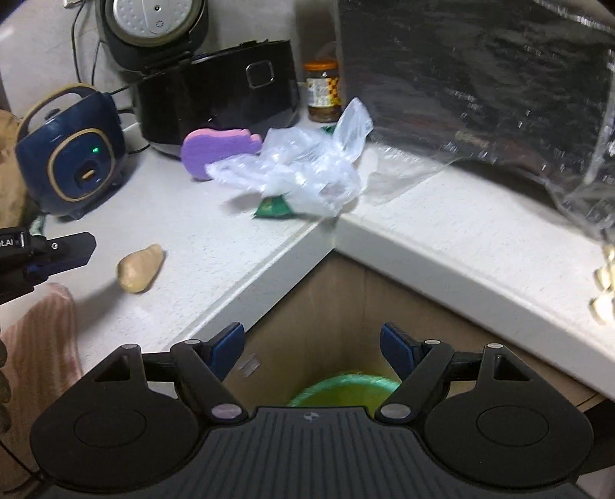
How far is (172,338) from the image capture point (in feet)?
0.717

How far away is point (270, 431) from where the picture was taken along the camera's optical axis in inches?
1.98

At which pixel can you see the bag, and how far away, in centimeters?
[304, 169], 28.5 centimeters

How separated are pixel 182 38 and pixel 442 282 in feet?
2.317

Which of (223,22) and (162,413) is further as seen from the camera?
(223,22)

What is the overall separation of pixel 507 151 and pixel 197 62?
16.36 inches

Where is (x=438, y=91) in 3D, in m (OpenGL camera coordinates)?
(0.153, 0.202, -0.279)

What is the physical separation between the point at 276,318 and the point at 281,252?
0.096m

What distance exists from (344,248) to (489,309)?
0.563ft

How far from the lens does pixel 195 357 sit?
3.13 inches

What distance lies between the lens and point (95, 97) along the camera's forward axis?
325 mm

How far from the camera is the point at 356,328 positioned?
1.461ft

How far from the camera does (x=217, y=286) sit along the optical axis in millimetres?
254

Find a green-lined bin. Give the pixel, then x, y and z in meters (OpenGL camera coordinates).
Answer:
(342, 388), at (0.060, -0.249, -0.511)

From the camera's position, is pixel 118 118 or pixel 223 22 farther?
pixel 223 22

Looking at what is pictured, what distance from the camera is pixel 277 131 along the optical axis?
0.333 m

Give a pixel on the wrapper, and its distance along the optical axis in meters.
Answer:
(275, 207), 0.303 meters

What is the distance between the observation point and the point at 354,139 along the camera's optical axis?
343mm

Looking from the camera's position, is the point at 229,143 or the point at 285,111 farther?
the point at 285,111

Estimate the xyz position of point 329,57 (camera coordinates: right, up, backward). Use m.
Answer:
(0.039, 0.425, -0.497)
